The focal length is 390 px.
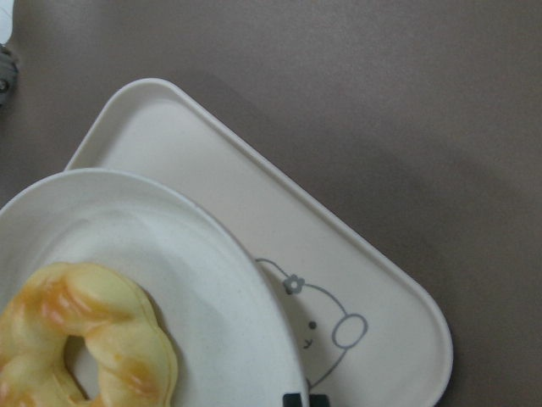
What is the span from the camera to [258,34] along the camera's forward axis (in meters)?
0.201

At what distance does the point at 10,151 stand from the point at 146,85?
0.412 feet

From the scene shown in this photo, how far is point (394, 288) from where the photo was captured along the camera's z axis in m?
0.167

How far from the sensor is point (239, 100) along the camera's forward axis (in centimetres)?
20.3

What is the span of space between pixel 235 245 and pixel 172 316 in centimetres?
5.6

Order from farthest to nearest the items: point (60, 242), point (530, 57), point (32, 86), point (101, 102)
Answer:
1. point (32, 86)
2. point (101, 102)
3. point (60, 242)
4. point (530, 57)

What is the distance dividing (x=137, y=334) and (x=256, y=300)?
0.059m

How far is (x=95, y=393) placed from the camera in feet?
0.667

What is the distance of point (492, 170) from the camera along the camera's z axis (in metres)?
0.158

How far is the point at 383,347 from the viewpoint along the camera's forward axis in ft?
0.548

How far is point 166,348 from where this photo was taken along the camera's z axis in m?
0.185

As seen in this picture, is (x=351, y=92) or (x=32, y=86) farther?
(x=32, y=86)

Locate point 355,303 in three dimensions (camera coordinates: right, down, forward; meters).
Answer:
(0.037, 0.045, 0.172)

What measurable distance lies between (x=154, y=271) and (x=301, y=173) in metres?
0.089

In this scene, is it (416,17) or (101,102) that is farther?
(101,102)

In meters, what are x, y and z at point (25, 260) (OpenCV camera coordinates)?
(-0.141, 0.033, 0.223)

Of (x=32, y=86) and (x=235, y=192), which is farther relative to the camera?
(x=32, y=86)

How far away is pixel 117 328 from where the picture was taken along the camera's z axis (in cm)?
17.8

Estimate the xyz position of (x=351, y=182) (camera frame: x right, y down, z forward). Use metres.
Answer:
(0.036, -0.009, 0.178)

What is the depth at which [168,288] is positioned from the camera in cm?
19.4

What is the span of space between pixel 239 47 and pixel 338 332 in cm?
15.0

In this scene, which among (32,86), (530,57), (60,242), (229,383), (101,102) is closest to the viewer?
(530,57)
